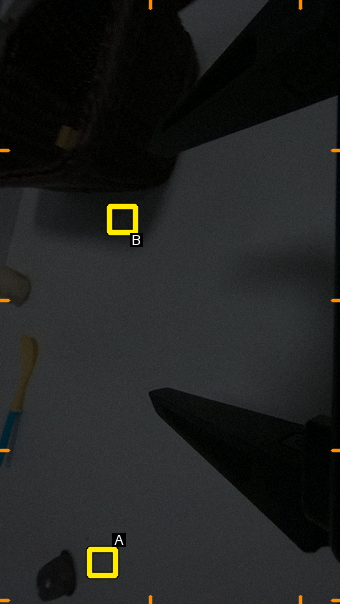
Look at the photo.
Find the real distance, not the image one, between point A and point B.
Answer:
about 32.5 cm
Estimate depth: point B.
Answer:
about 33.8 cm
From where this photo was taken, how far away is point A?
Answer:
about 26.5 cm
